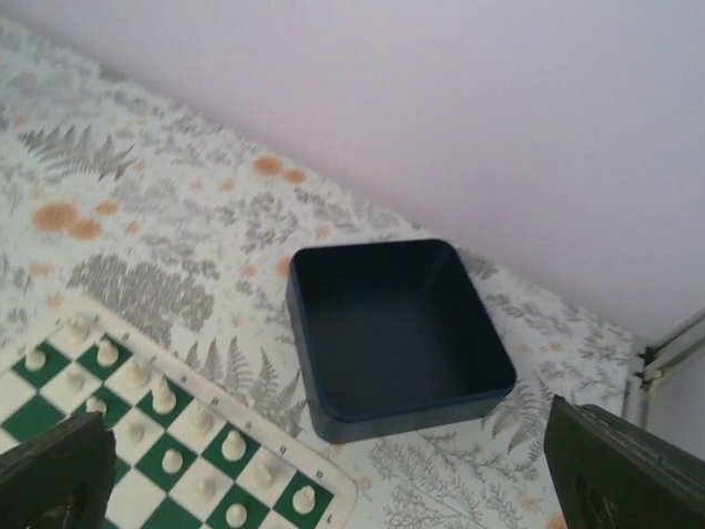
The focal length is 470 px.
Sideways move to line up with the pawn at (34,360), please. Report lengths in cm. Left: 27.4 cm.
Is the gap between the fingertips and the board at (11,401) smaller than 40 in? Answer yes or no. Yes.
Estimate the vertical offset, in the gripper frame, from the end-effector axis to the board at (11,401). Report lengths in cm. Down: 20.1 cm.
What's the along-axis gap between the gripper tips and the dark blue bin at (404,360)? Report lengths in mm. 331 mm.
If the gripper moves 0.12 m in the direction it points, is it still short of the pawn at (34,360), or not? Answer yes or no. Yes.
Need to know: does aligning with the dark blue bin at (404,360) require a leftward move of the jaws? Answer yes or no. No.
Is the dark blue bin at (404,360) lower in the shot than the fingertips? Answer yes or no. No.
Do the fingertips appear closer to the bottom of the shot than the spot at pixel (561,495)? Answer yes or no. No.
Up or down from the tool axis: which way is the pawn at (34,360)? Down.
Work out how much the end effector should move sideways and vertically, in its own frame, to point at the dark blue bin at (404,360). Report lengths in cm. Right: 6.6 cm; down: 22.3 cm.
